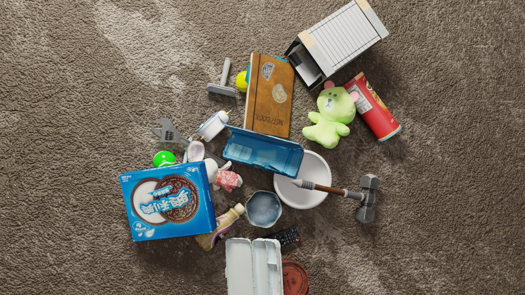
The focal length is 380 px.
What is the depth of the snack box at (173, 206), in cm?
104.1
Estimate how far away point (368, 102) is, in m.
1.134
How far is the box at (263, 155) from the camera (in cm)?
106.5
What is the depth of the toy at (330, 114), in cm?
114.9
